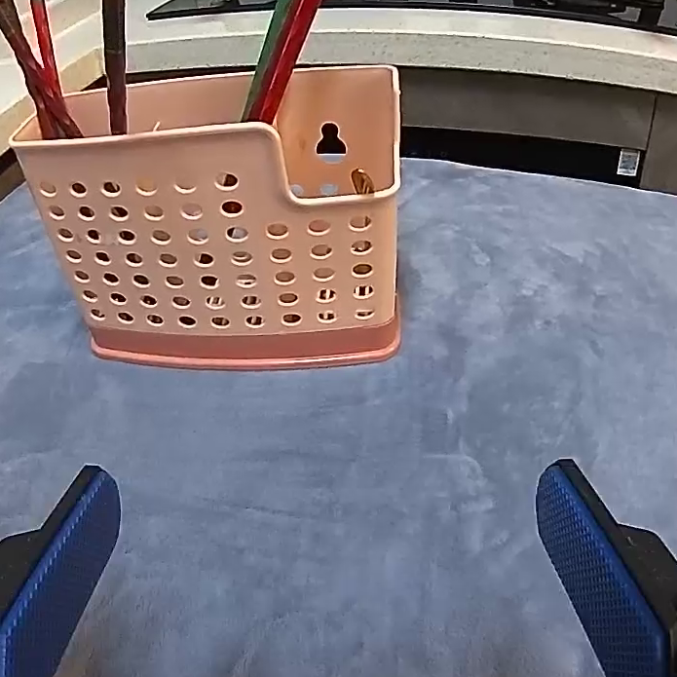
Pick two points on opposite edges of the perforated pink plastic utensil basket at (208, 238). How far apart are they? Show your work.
Actual size ≈ 15.8 cm
Edges: (202, 76), (218, 368)
Size in pixels = √((218 - 202)² + (368 - 76)²) = 292 px
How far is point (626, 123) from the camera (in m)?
0.599
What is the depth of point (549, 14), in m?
0.621
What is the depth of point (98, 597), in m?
0.235
